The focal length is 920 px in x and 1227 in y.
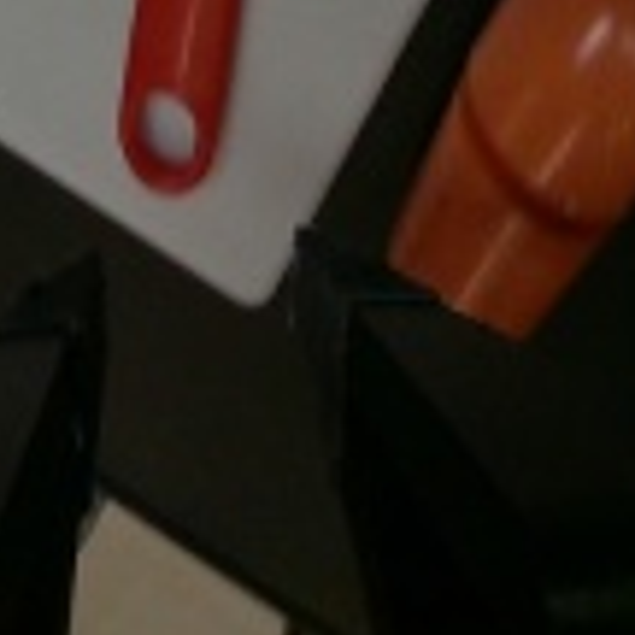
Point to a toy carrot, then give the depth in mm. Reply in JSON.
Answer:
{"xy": [549, 97], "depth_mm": 184}

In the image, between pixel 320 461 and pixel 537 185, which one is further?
pixel 320 461

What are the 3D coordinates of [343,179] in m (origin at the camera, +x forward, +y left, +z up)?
(0.230, -0.006, 0.026)

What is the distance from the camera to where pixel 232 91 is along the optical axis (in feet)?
0.73

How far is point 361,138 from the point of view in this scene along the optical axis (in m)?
0.22

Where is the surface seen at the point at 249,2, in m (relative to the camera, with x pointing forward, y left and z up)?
(0.210, 0.015, 0.054)

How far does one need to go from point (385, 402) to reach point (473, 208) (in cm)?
10.0

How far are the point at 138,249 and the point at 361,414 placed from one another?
0.15 meters

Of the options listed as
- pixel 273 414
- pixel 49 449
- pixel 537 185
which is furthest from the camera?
pixel 273 414

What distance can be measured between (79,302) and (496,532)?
61 millimetres

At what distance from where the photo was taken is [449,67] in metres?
0.21

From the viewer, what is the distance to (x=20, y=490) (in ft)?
0.28

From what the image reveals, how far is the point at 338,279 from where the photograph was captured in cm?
12.4

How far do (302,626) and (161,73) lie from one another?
17.1 centimetres

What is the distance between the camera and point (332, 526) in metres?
0.30

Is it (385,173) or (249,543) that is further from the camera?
(249,543)

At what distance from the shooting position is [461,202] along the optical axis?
0.20 metres

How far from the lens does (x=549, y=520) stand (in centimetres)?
8.0
